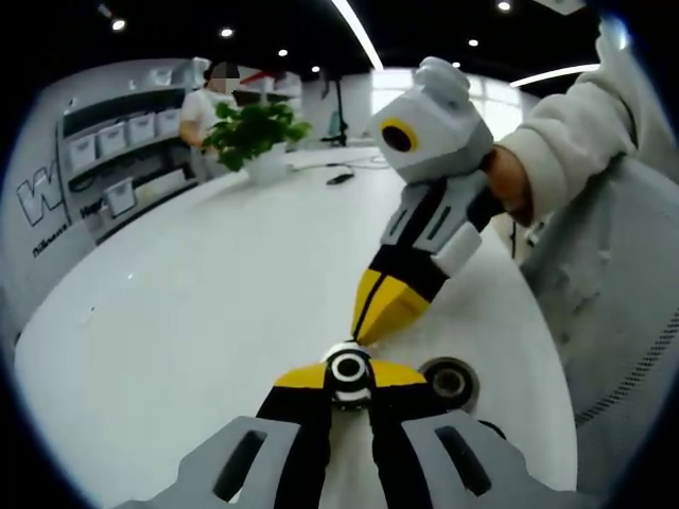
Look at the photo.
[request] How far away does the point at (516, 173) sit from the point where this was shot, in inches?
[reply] 4.9 in
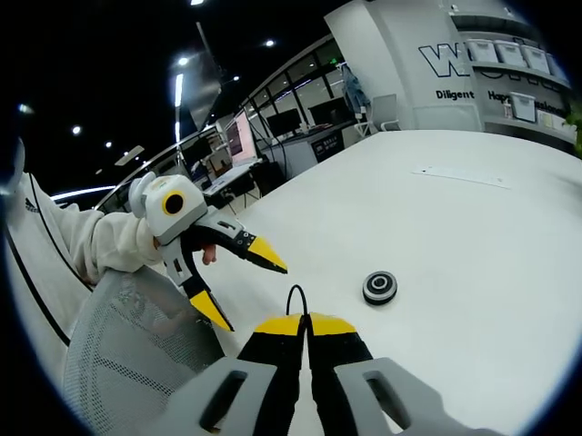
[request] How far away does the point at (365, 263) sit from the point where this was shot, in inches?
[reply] 10.5 in
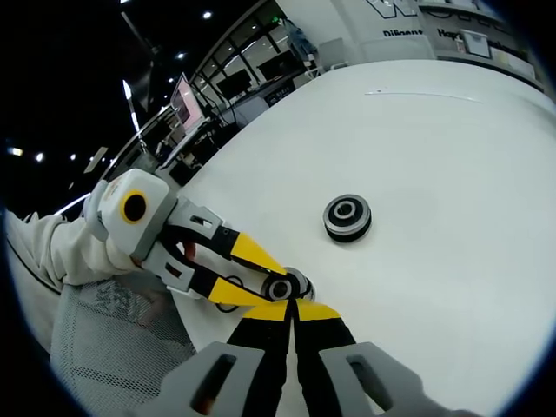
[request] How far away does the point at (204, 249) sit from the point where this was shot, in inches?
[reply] 9.9 in
